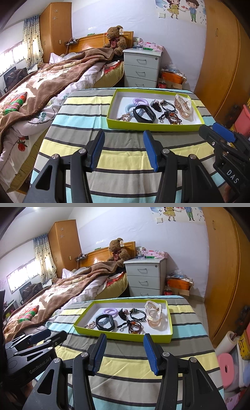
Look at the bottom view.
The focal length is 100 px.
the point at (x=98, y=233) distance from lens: 53.7 in.
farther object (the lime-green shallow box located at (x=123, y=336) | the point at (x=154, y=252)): The point at (x=154, y=252).
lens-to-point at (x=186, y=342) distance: 7.6 in.
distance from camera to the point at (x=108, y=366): 7.3 in.
